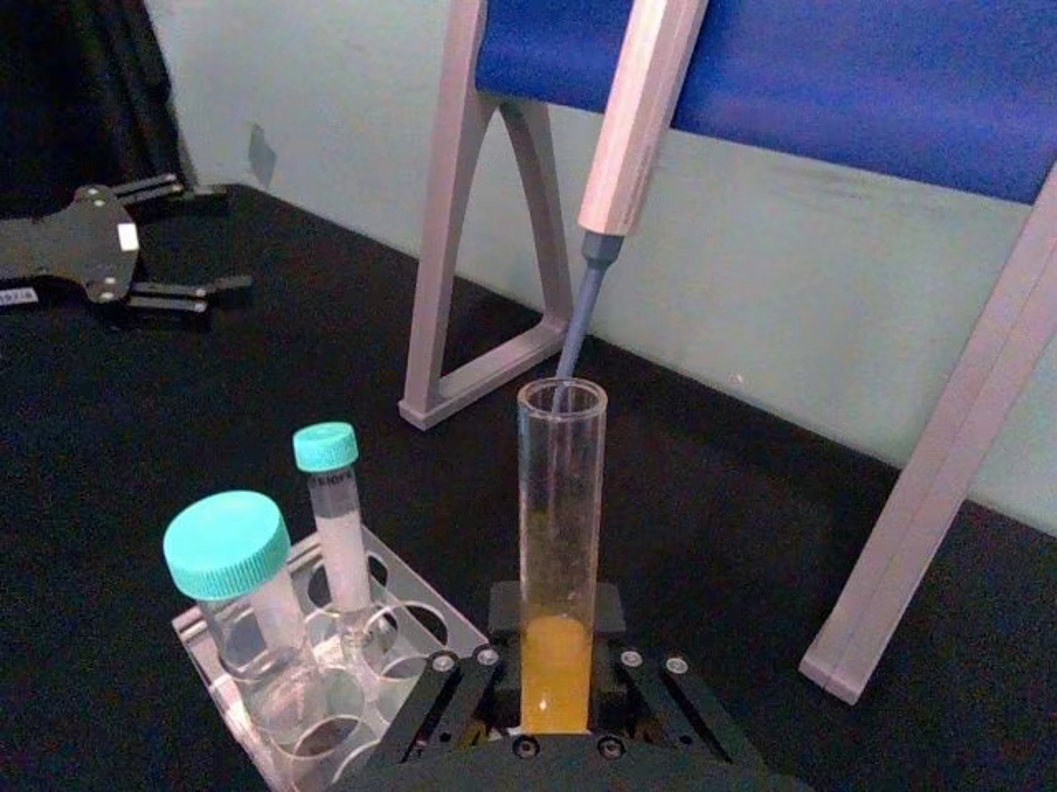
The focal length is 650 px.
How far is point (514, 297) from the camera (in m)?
0.59
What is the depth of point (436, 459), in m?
0.41
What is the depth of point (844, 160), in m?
0.24
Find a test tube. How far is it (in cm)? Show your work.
Pixel: (552, 650)
Edge pixels: (521, 556), (597, 556)
Span in the image = 597 − 521 = 76 px
Real span ≈ 1.5 cm
Depth = focal length × real span ÷ span in the image = 650 × 1.5 ÷ 76 = 12.8 cm
